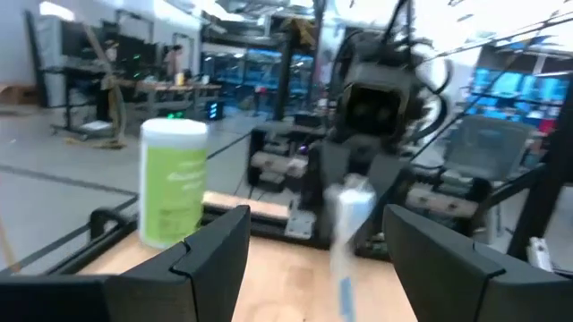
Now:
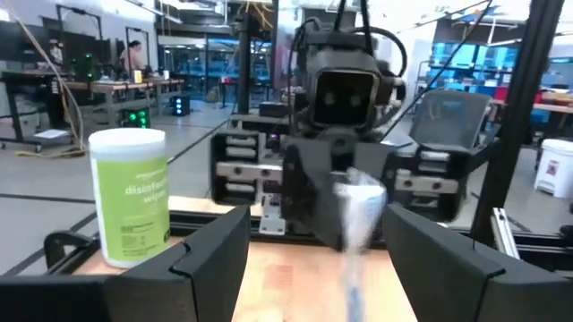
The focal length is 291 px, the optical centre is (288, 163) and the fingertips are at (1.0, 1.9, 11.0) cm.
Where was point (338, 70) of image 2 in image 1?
[373, 83]
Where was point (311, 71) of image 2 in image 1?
[348, 81]
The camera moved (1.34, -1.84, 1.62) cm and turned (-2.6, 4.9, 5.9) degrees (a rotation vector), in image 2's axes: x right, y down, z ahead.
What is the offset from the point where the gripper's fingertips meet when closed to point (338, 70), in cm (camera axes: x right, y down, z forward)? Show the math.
In image 1: (373, 83)
Lens distortion: small
With the camera's turn undone = (373, 83) rotated by (2.6, -4.9, -5.9) degrees = (338, 63)
Disparity in y = 63 − 70 = -7 px, too small to triangulate
Estimated depth ≈ 19.9 cm
Right of the camera = (x − centre x) × depth / focal length = (338 − 288) × 19.9 / 291 = 3.4 cm
Down from the camera = (y − centre y) × depth / focal length = (70 − 163) × 19.9 / 291 = -6.4 cm
Offset = (right, down, depth) − fingertips = (3.4, -6.4, 19.9) − (1.0, 1.9, 11.0) = (2.4, -8.3, 8.9) cm
Between the fingers? no
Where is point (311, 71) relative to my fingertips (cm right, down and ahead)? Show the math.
In image 1: (348, 81)
Lens distortion: small
With the camera's turn undone = (348, 81) rotated by (2.6, -4.9, -5.9) degrees = (314, 63)
Disparity in y = 63 − 71 = -8 px, too small to triangulate
Estimated depth ≈ 21.0 cm
Right of the camera = (x − centre x) × depth / focal length = (311 − 288) × 21.0 / 291 = 1.7 cm
Down from the camera = (y − centre y) × depth / focal length = (71 − 163) × 21.0 / 291 = -6.6 cm
Offset = (right, down, depth) − fingertips = (1.7, -6.6, 21.0) − (1.0, 1.9, 11.0) = (0.7, -8.5, 10.0) cm
Between the fingers? no
